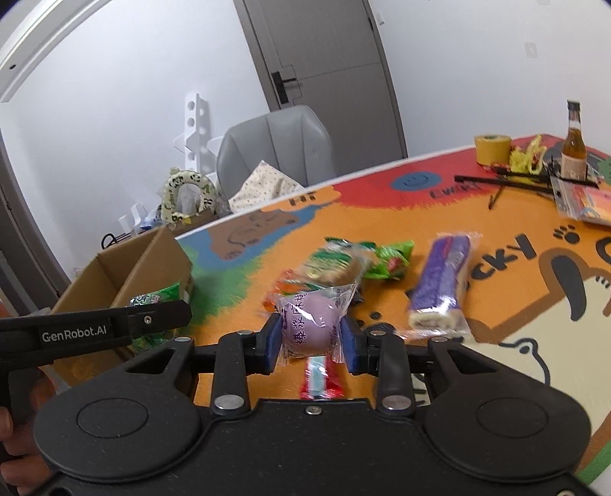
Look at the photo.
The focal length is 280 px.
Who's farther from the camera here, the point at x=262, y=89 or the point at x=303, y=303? The point at x=262, y=89.
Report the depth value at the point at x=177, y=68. 153.3 centimetres.
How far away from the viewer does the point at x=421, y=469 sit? 3.7 centimetres.
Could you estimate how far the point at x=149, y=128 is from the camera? 170.7 centimetres.
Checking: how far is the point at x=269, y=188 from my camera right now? 108.7 centimetres.
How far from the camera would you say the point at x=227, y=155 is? 108.0 centimetres.
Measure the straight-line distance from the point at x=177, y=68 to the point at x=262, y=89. 65.2 centimetres.
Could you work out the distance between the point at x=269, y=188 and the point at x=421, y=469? 110.4 centimetres.
